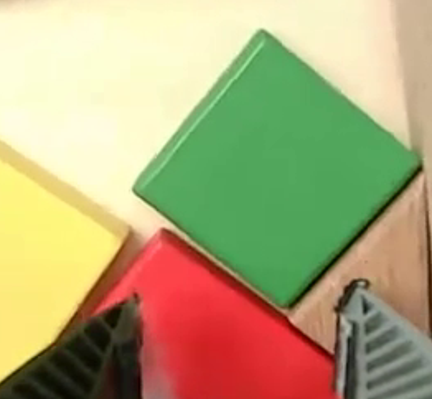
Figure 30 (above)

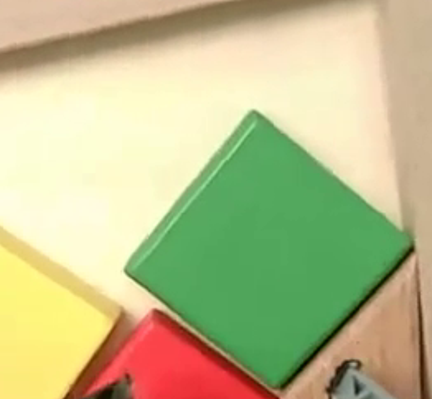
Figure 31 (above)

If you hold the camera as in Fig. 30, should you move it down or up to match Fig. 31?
up
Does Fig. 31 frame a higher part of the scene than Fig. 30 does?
yes
